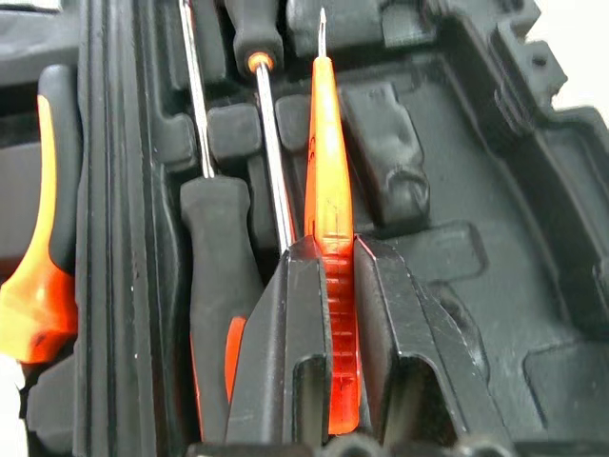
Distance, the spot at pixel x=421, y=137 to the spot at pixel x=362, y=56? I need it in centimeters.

4.0

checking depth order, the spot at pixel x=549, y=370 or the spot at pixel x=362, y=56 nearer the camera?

spot at pixel x=549, y=370

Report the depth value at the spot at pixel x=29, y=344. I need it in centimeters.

10.3

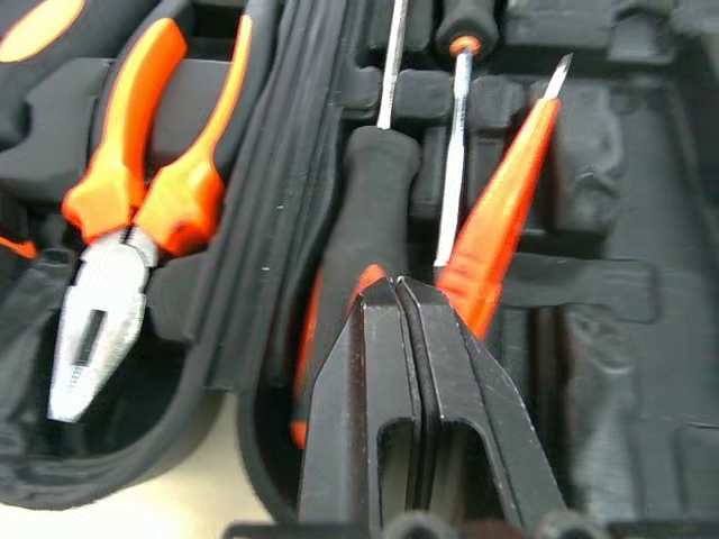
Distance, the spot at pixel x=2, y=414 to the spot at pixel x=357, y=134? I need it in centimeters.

11.8

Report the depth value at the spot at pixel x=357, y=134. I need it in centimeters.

13.2

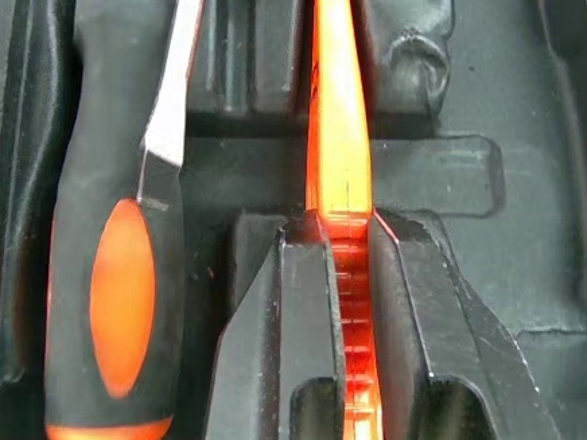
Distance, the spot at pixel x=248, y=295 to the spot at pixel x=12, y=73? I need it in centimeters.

6.6

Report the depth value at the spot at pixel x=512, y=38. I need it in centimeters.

12.7

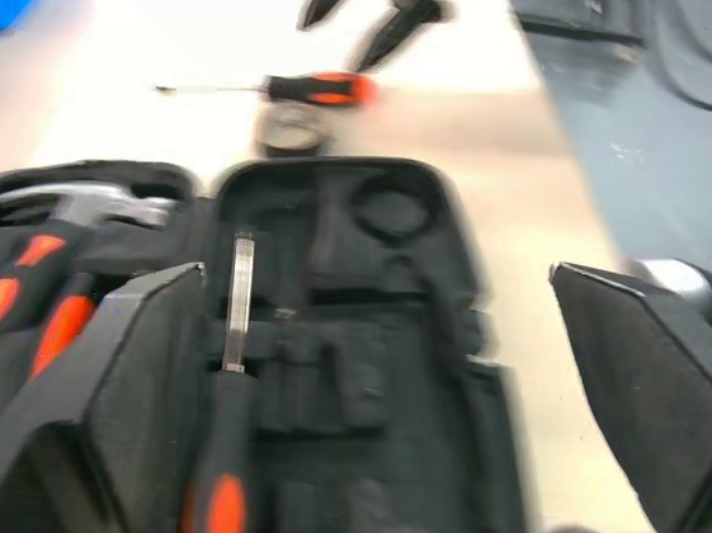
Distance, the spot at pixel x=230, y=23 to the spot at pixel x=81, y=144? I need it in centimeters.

19.8

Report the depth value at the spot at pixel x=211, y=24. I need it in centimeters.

46.9

